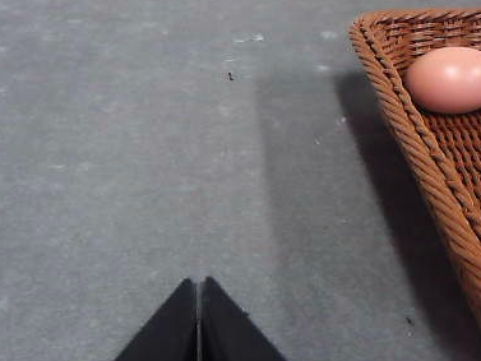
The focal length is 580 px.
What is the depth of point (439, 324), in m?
0.258
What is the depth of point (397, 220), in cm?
31.6
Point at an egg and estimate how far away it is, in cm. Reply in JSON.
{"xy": [454, 78], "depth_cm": 36.4}
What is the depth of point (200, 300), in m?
0.114
